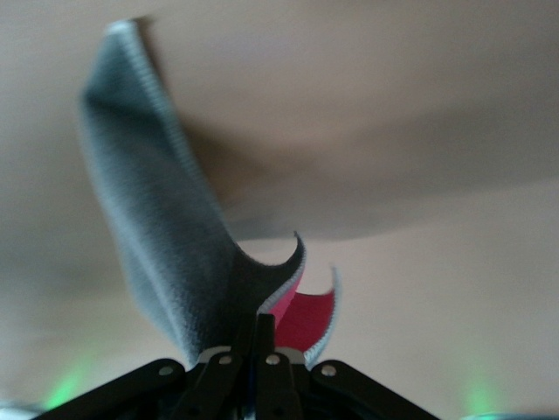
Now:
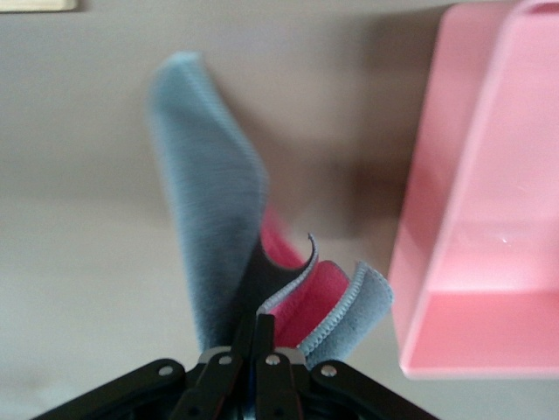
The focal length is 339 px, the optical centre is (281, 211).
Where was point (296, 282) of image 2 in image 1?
moved
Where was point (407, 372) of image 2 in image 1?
out of view
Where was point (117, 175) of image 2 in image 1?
[305, 127]
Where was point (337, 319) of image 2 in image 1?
moved
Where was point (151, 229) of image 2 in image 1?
[355, 200]
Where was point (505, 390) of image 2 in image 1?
out of view
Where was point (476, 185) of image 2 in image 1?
out of view
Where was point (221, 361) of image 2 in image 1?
on the gripper
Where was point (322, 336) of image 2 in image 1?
moved
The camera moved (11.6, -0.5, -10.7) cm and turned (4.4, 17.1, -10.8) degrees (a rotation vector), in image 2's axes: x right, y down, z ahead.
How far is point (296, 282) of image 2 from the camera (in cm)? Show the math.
Same point in image 1: it moved, so can't triangulate
Depth by eye ≈ 17.5 cm
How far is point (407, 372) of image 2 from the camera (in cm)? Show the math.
Same point in image 1: out of view, so can't triangulate
Depth by eye ≈ 33.4 cm
